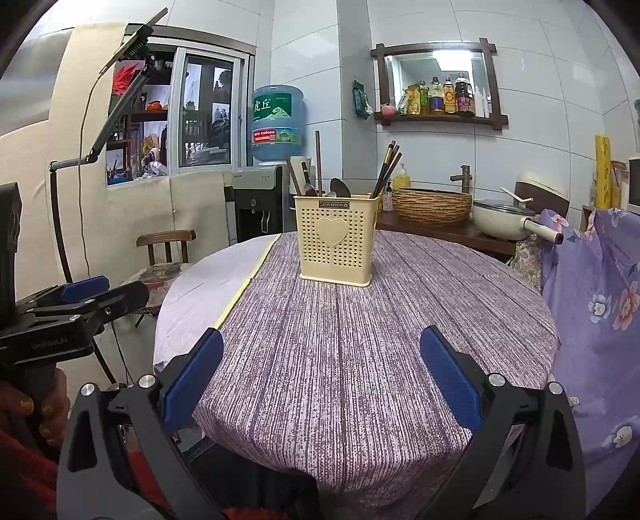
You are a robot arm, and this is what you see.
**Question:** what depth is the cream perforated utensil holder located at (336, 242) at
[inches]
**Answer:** approximately 16.2 in

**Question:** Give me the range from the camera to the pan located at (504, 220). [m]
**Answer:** approximately 0.679 m

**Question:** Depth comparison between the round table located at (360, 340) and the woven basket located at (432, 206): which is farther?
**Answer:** the woven basket

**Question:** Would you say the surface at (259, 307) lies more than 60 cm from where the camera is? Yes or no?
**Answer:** no

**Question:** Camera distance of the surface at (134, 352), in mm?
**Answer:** approximately 706 mm

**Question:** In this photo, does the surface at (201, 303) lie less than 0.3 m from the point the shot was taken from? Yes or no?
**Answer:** no

